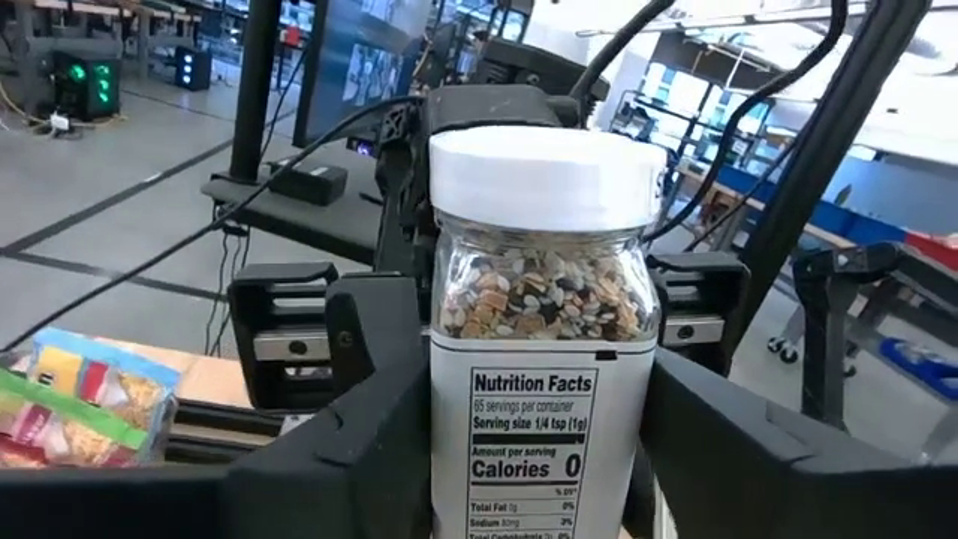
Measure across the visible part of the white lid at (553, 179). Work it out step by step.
True span ≈ 3.9 cm
Edge pixels: (431, 173), (657, 185)
Apparent span = √((657 - 431)² + (185 - 173)²) = 226 px
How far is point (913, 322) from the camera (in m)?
3.330
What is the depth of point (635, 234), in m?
0.083
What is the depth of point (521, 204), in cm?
7.6
